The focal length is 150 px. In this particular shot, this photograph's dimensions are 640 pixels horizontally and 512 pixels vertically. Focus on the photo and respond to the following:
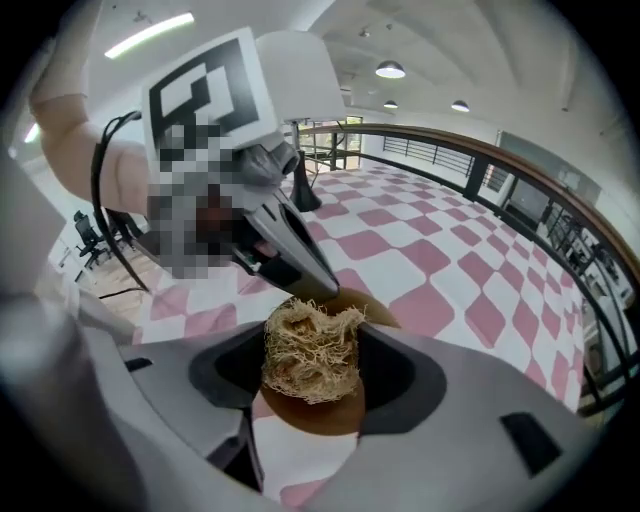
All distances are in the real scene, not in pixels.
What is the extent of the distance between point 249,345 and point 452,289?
0.255 m

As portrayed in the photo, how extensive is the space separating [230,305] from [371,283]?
19.2 cm

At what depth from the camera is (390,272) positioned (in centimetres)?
20.7

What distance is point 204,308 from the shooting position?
17.5cm

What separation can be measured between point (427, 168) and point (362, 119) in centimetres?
317.3

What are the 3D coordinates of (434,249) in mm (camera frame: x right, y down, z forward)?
(215, -2, 234)

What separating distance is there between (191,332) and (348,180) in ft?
1.935

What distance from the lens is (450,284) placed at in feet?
0.588

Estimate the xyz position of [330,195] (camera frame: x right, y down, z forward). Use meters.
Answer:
(0.039, -0.157, 0.416)

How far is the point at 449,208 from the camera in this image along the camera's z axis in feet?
1.163

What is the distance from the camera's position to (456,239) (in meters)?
0.252

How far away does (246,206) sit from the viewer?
0.066 meters

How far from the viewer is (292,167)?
0.362ft

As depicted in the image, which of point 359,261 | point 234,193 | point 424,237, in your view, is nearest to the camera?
point 234,193

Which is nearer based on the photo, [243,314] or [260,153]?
[260,153]

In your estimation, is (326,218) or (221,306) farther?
(326,218)

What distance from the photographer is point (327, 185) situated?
1.591ft
